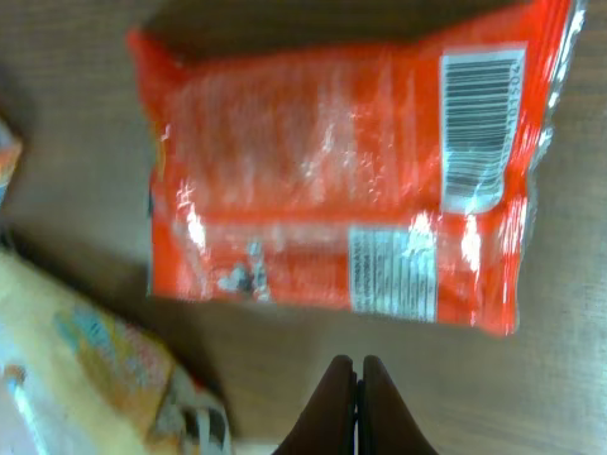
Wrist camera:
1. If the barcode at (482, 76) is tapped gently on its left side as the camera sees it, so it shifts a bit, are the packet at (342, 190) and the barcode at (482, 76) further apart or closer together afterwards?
Further apart
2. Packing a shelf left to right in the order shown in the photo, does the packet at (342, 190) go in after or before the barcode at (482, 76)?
Before
